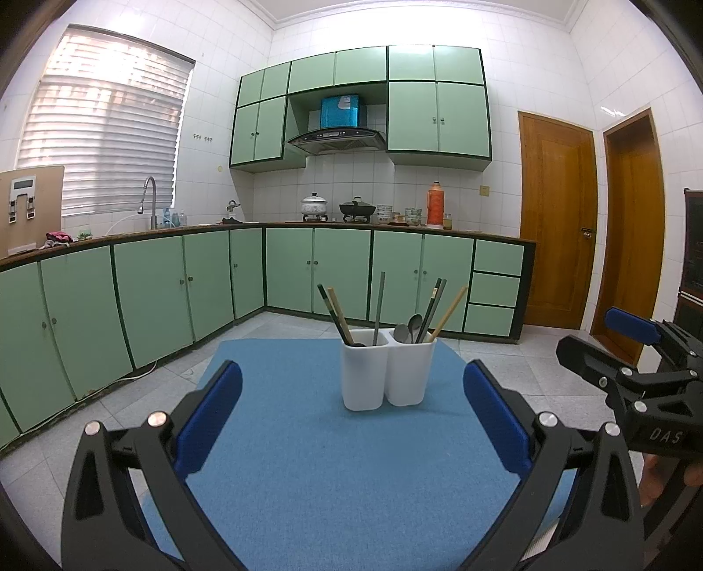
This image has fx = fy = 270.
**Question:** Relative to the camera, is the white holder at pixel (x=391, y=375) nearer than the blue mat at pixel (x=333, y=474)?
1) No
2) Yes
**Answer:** 1

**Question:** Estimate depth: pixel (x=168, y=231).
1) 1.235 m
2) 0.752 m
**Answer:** 1

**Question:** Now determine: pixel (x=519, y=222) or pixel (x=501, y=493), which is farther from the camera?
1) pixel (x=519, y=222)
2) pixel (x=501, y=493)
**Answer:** 1

